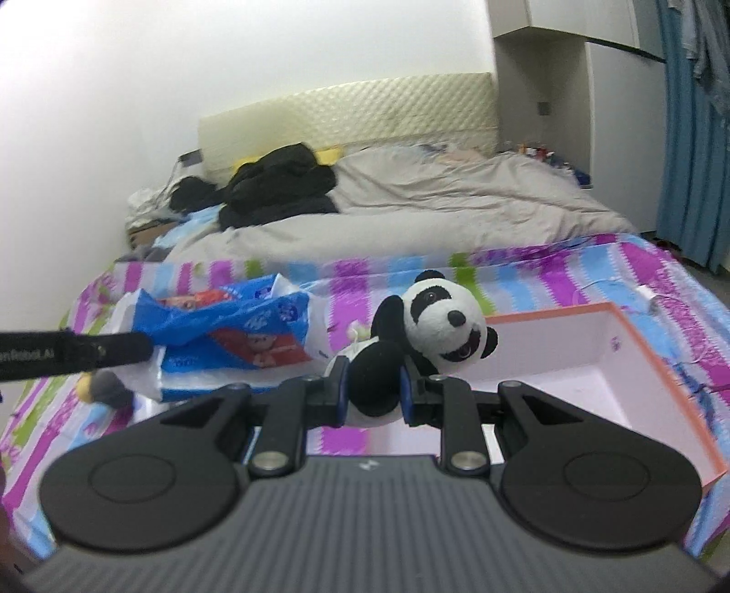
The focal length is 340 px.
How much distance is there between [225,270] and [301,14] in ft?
6.017

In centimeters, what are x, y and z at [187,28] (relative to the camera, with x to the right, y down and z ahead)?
(-122.5, -173.1, 154.4)

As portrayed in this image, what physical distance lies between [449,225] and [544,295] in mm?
290

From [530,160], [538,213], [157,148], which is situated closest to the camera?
[538,213]

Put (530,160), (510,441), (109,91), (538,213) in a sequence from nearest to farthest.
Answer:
(510,441) → (538,213) → (530,160) → (109,91)

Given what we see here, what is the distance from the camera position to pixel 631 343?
0.342 meters

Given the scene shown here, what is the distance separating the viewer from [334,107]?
1.840 meters

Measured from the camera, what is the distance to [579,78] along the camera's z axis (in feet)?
4.600

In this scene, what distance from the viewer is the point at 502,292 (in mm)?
662

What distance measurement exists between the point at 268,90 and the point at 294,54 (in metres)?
0.289

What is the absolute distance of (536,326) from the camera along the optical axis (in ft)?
1.396

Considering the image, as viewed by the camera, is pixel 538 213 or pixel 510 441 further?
pixel 538 213

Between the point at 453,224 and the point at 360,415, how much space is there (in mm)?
720

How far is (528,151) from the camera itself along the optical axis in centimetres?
184.0

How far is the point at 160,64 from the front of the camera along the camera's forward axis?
163.6 centimetres

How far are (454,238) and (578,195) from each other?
1.942ft

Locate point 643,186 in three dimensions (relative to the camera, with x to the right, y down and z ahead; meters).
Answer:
(1.804, -0.645, 1.617)

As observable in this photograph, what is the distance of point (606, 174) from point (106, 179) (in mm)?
2966

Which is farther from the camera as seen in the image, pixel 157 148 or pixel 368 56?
pixel 157 148

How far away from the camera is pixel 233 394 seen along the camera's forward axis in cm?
8.8

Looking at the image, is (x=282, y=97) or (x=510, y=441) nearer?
(x=510, y=441)

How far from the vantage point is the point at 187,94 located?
1780mm

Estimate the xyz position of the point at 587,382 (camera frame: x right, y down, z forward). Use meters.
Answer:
(0.330, 0.149, 0.421)
